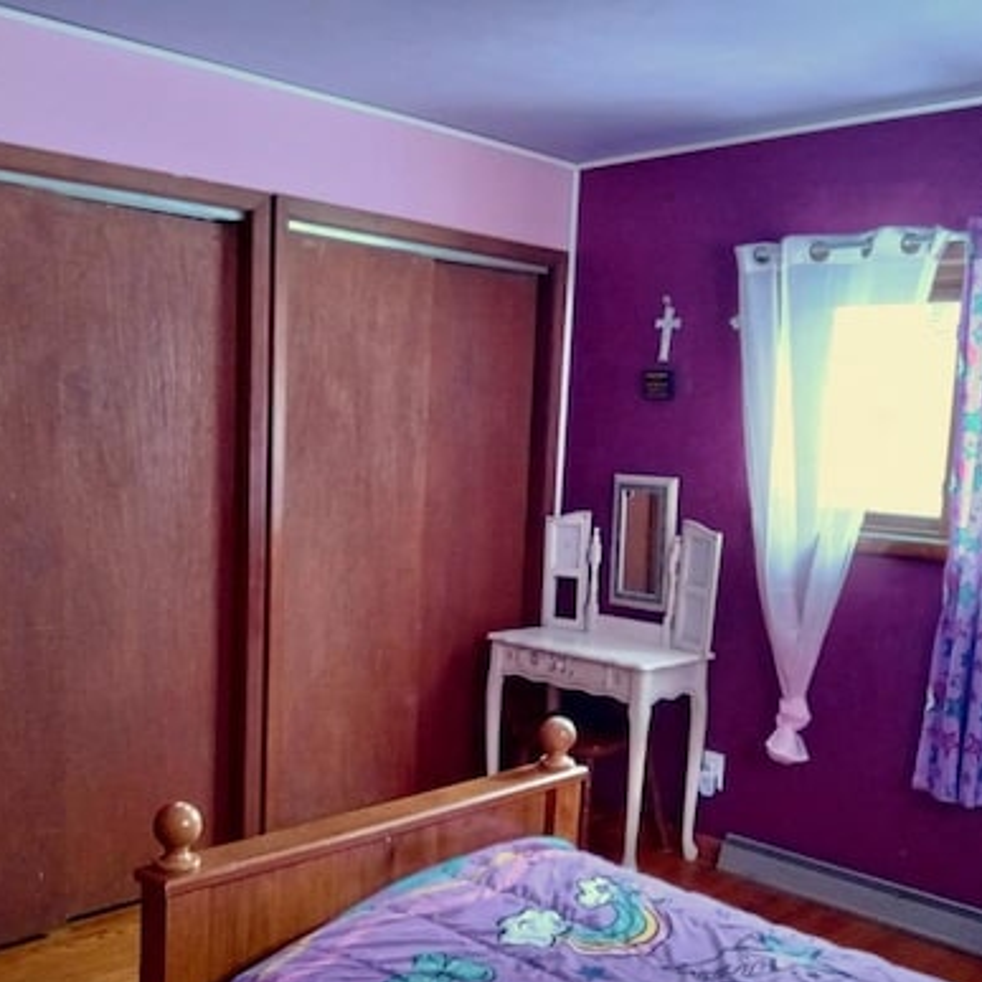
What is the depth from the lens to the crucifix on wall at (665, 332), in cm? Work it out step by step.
Opposite edges: (667, 294), (657, 402)
Actual size parallel to the image plane ≈ 34.3 cm
Apparent size = sqrt((667 - 657)^2 + (402 - 294)^2) = 108 px
Focal length ≈ 1230 px
Distance = focal length * actual size / apparent size = 1230 * 34.3 / 108 = 390.6 cm
